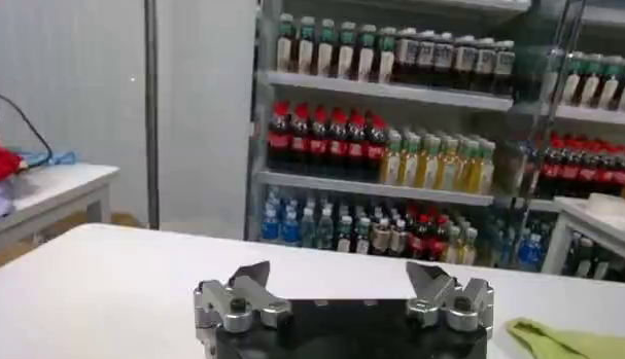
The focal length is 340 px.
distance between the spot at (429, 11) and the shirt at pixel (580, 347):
1.3 metres
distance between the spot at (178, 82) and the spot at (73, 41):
0.5 metres
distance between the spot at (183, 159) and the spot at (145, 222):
0.4 metres
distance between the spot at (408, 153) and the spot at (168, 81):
1.3 metres
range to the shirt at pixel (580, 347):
0.4 metres
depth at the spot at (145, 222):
1.9 metres
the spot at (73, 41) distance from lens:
1.7 metres
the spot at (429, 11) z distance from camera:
1.3 metres
